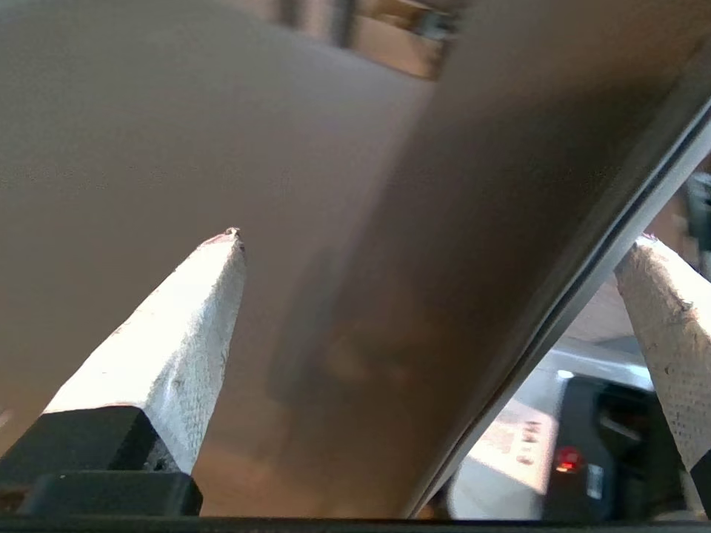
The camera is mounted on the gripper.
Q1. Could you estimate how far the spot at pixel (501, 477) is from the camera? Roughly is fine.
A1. 534 mm

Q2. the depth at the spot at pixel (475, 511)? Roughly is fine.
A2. 511 mm

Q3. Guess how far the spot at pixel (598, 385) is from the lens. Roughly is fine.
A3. 619 mm

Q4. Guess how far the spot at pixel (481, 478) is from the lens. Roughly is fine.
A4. 532 mm

